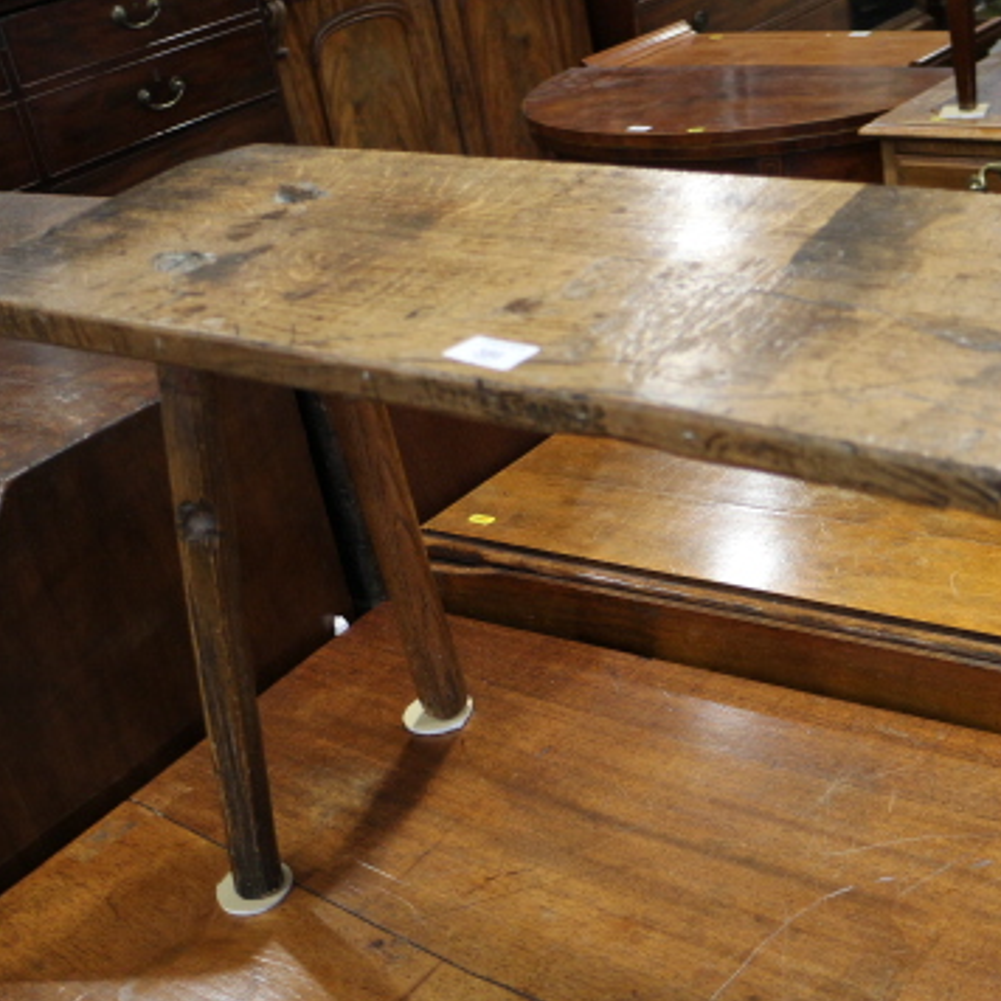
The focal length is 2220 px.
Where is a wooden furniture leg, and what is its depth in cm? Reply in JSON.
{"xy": [220, 636], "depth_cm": 155.4}
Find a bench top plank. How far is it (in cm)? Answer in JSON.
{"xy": [867, 338], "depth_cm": 121.4}
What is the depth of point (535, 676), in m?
1.860
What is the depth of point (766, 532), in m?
1.877
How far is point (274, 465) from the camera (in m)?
1.834
